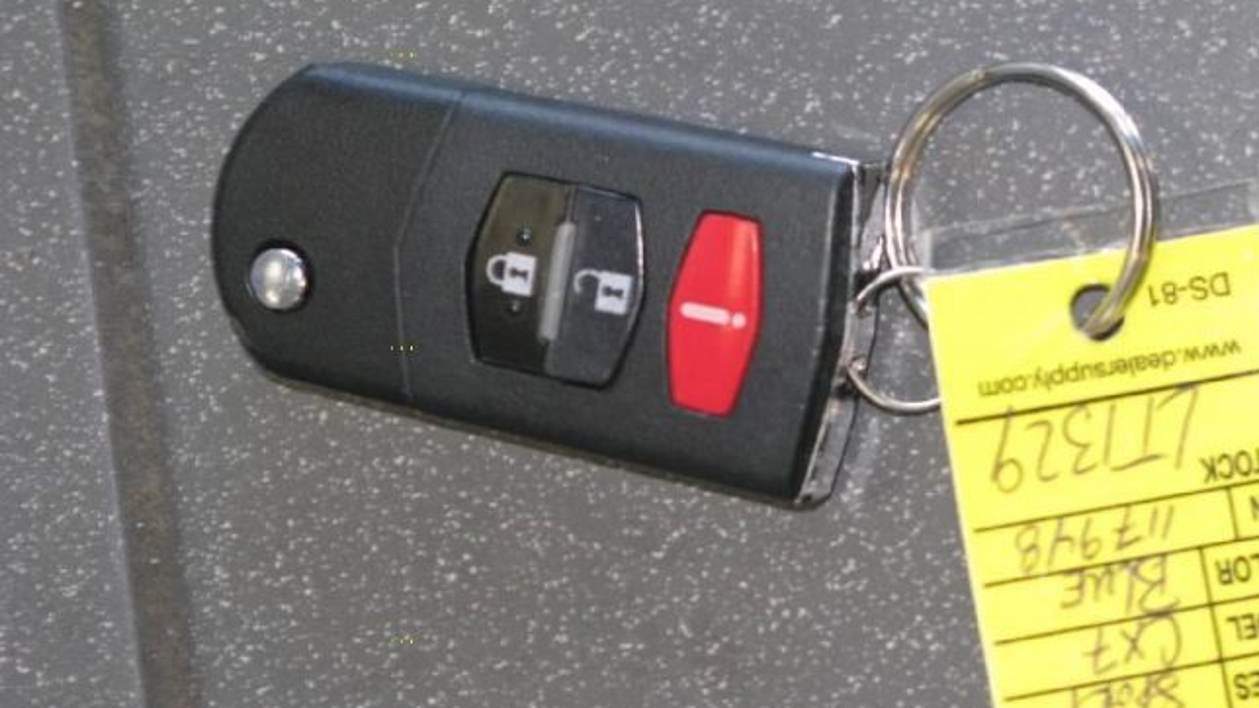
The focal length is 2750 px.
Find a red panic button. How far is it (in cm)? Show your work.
Pixel: (714, 313)
Endpoints: (702, 411), (728, 216)
Span in the image = √((728 − 702)² + (411 − 216)²) = 197 px
True span ≈ 2.1 cm
Distance from the camera = focal length × true span / span in the image = 2750 × 2.1 / 197 = 29.3 cm
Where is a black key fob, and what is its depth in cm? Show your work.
Pixel: (548, 270)
Endpoints: (219, 188), (847, 347)
Span in the image = √((847 − 219)² + (347 − 188)²) = 648 px
True span ≈ 7.1 cm
Distance from the camera = focal length × true span / span in the image = 2750 × 7.1 / 648 = 30.1 cm
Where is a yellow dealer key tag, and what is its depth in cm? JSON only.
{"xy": [1156, 607], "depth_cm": 29.6}
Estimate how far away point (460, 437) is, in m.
0.313
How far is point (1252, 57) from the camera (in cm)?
30.7
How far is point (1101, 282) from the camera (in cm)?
29.6
